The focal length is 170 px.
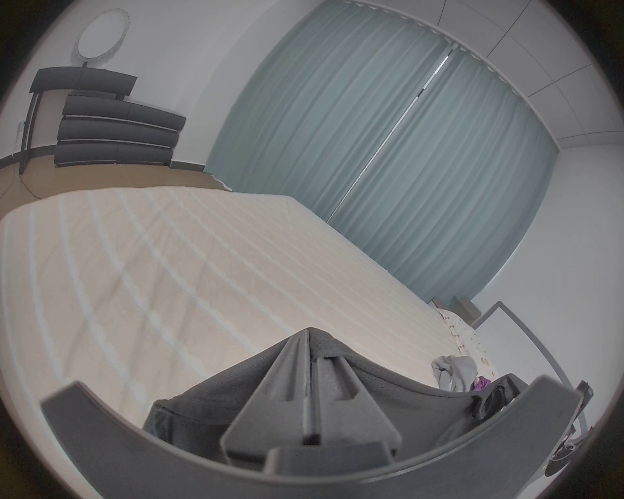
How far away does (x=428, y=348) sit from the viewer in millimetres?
540

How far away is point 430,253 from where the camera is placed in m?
1.301

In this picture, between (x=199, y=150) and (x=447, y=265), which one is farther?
(x=199, y=150)

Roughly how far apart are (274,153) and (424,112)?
141.0cm

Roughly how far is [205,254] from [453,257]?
177.9 cm

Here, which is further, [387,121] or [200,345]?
[387,121]

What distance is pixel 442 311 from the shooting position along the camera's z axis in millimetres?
1096

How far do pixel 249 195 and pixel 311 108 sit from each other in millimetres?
1182

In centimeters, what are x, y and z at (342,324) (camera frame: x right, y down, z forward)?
(7.6, 18.5, 39.5)

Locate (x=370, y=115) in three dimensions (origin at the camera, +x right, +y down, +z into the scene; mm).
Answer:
(500, -1138, 1146)

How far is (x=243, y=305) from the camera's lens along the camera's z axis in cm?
28.0

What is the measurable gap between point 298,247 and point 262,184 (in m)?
1.261

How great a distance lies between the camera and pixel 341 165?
133.8cm

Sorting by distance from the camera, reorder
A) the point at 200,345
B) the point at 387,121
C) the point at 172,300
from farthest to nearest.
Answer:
the point at 387,121 → the point at 172,300 → the point at 200,345

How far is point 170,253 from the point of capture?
10.18 inches

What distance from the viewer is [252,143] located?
1.512 metres

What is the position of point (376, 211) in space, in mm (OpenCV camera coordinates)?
(546, -321, 1353)

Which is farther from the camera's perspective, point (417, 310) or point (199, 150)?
point (199, 150)

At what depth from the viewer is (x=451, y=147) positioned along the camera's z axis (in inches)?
39.85

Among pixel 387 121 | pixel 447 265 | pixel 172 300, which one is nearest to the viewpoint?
pixel 172 300

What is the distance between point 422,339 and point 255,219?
822 millimetres

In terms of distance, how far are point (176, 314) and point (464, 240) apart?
1.853 metres

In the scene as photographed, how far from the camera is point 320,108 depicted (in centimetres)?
124.4
